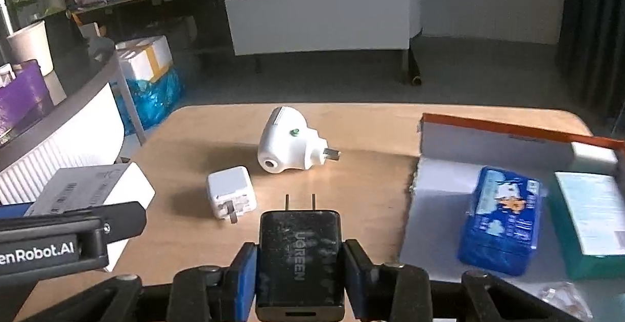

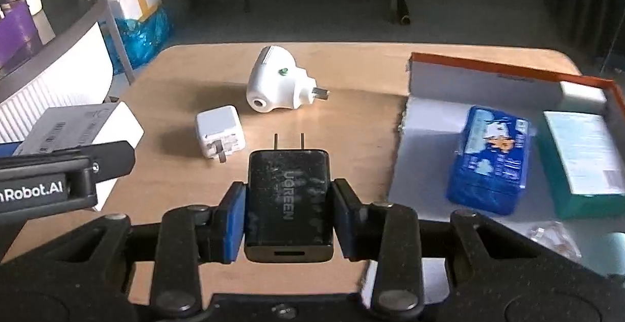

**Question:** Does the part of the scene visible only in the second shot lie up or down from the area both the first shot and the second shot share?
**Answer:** down

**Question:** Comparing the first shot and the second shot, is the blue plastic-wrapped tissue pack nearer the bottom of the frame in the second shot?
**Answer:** no

